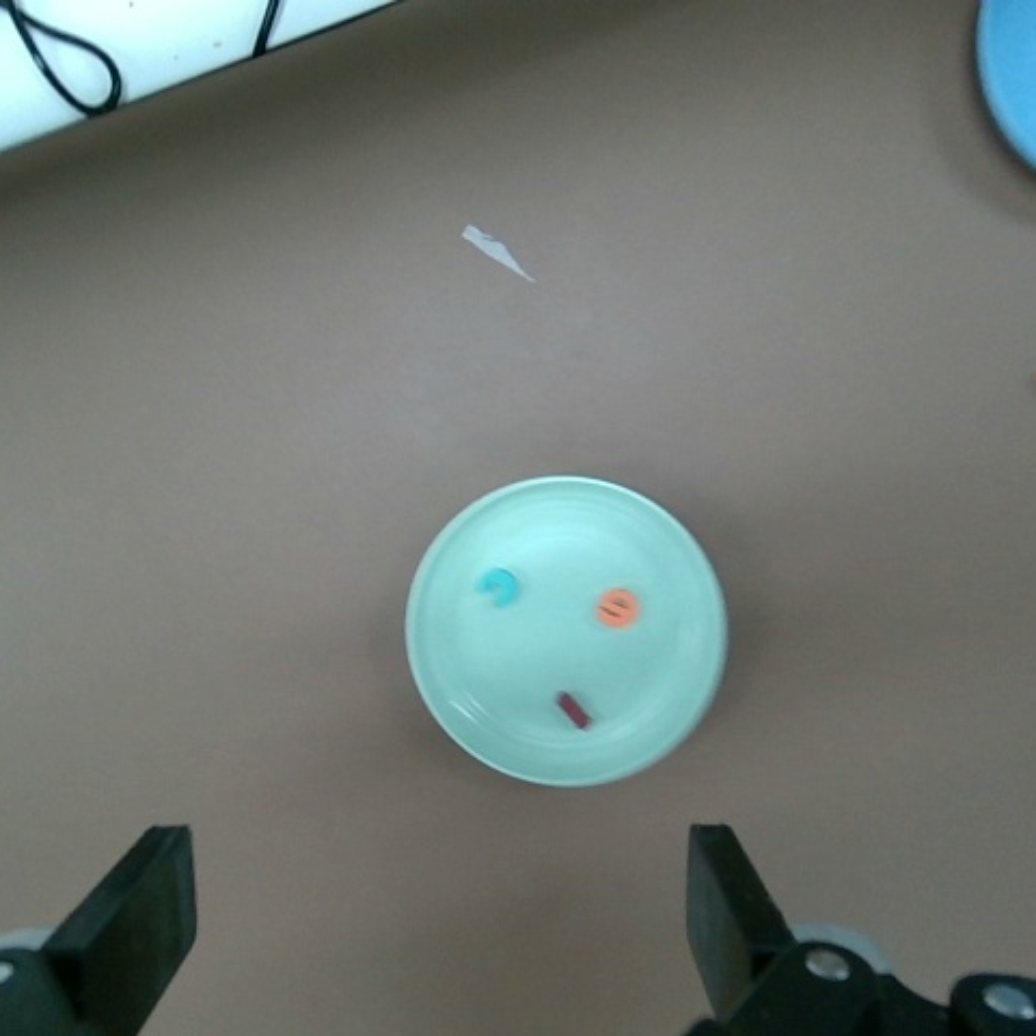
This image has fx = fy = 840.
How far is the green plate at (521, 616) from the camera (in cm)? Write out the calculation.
True size ≈ 19.9 cm
Edge pixels: (406, 631), (726, 631)
Size in the image = 726 - 406 = 320 px
Distance = focal length * true size / size in the image = 840 * 19.9 / 320 = 52.2 cm
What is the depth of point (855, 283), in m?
0.524
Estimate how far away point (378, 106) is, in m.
0.525
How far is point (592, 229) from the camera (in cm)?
52.7
